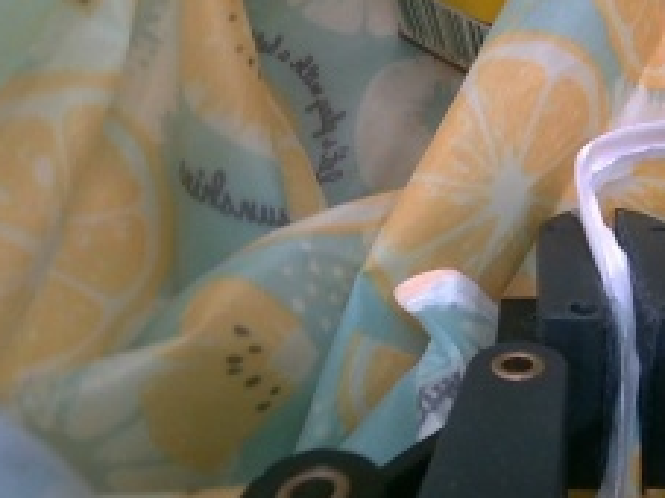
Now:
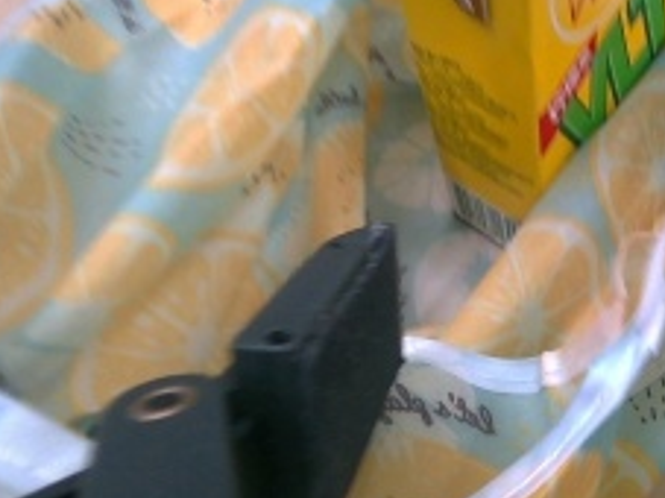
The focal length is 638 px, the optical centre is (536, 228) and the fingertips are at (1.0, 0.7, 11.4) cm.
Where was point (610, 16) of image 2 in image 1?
out of view
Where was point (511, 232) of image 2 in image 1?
[476, 49]
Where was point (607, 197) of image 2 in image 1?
out of view
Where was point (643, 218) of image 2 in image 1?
[656, 25]
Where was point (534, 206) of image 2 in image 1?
[502, 10]
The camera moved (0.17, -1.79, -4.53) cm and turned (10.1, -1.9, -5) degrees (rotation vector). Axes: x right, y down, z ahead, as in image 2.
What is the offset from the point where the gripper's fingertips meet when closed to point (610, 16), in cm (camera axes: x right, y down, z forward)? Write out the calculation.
In image 1: out of view, so can't triangulate
Depth by eye ≈ 15.0 cm
Right of the camera = (x − centre x) × depth ÷ focal length = (610 − 536) × 15.0 ÷ 638 = 1.7 cm
Down from the camera = (y − centre y) × depth ÷ focal length = (16 − 228) × 15.0 ÷ 638 = -5.0 cm
From the fingertips = (right, down, depth) − fingertips = (1.7, -5.0, 15.0) − (1.0, 0.7, 11.4) = (0.7, -5.7, 3.6) cm
Between the fingers? no
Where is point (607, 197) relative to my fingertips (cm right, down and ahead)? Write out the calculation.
In image 1: out of view, so can't triangulate
Depth by eye ≈ 16.7 cm
Right of the camera = (x − centre x) × depth ÷ focal length = (607 − 536) × 16.7 ÷ 638 = 1.9 cm
Down from the camera = (y − centre y) × depth ÷ focal length = (197 − 228) × 16.7 ÷ 638 = -0.8 cm
From the fingertips = (right, down, depth) − fingertips = (1.9, -0.8, 16.7) − (1.0, 0.7, 11.4) = (0.9, -1.5, 5.3) cm
Between the fingers? no
